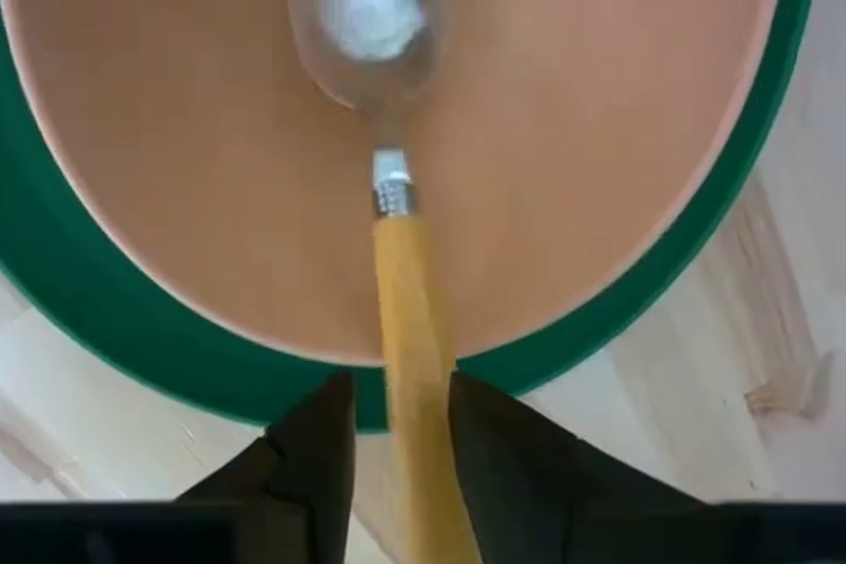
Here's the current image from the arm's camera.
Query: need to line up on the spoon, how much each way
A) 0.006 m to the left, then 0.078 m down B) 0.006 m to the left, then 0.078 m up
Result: B)
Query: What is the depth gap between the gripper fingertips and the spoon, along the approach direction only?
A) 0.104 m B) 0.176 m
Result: A)
